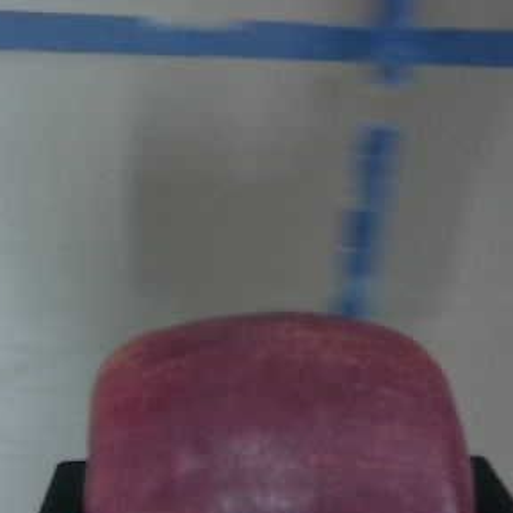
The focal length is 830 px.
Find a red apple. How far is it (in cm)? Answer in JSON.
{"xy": [276, 481], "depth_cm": 13.6}
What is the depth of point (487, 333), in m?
0.26
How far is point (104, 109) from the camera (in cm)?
23.6
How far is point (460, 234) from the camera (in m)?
0.25
